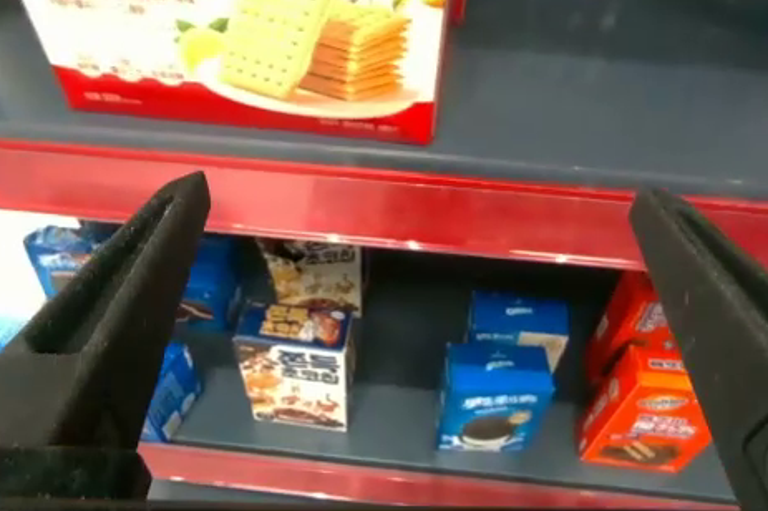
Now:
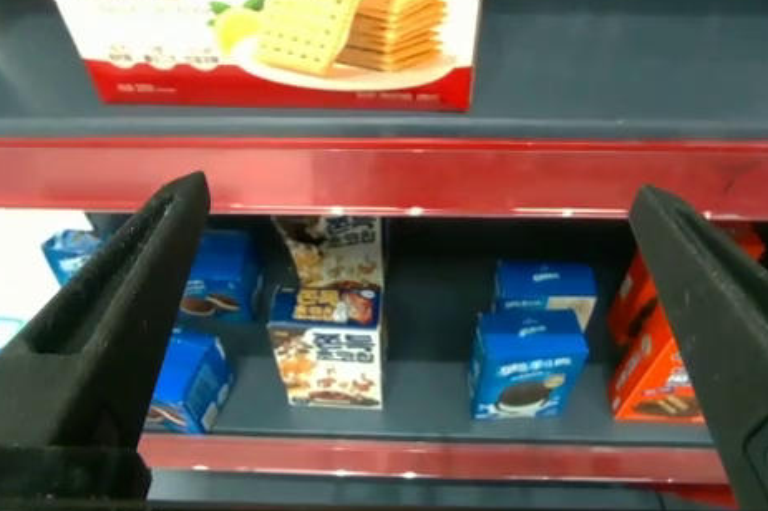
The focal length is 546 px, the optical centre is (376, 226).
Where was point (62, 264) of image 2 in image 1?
[41, 260]
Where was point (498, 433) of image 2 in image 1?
[461, 465]
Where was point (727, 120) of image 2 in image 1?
[687, 174]
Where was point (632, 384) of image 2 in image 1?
[598, 426]
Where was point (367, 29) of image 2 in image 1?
[328, 58]
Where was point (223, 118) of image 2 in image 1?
[185, 134]
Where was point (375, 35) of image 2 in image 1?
[337, 65]
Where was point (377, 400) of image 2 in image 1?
[341, 422]
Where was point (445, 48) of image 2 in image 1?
[406, 82]
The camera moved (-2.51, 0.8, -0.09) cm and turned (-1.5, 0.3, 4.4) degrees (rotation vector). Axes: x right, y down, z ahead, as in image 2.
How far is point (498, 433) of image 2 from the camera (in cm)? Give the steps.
In image 1: (461, 465)
Lens distortion: small
Corrected for the turn = (461, 465) rotated by (1.5, -0.3, -4.4) degrees = (474, 441)
Shift in x = 474 − 498 = -24 px
Pixels from centre = 474 − 376 = 98 px
Depth = (focal length × move right − pixels from centre × move ahead) ÷ shift = (546 × (-2.51) − 98 × (-0.09)) ÷ (-24) = (-1370.46 − (-8.82)) ÷ (-24) = -1361.64 ÷ (-24) = 56.7 cm
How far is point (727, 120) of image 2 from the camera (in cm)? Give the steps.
In image 1: (687, 174)
Lens distortion: small
Corrected for the turn = (687, 174) rotated by (1.5, -0.3, -4.4) degrees = (679, 136)
Shift in x = 679 − 727 = -48 px
Pixels from centre = 679 − 376 = 303 px
Depth = (focal length × move right − pixels from centre × move ahead) ÷ shift = (546 × (-2.51) − 303 × (-0.09)) ÷ (-48) = (-1370.46 − (-27.27)) ÷ (-48) = -1343.19 ÷ (-48) = 28.0 cm
